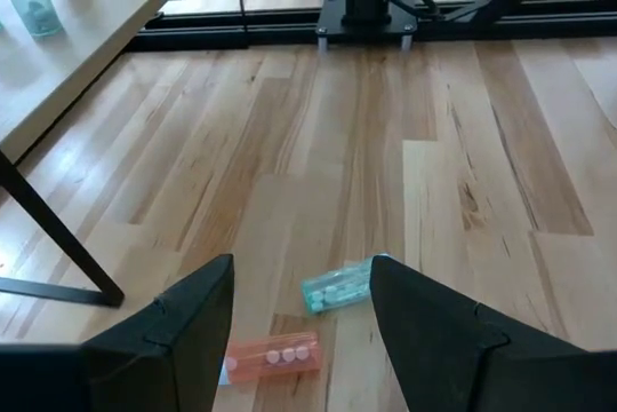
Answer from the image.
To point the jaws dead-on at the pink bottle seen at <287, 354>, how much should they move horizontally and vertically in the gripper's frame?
Left 3 millimetres, then down 104 millimetres.
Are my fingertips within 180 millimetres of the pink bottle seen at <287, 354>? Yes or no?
Yes.
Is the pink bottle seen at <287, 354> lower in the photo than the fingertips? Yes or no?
Yes.
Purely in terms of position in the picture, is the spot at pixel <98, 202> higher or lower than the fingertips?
Higher.
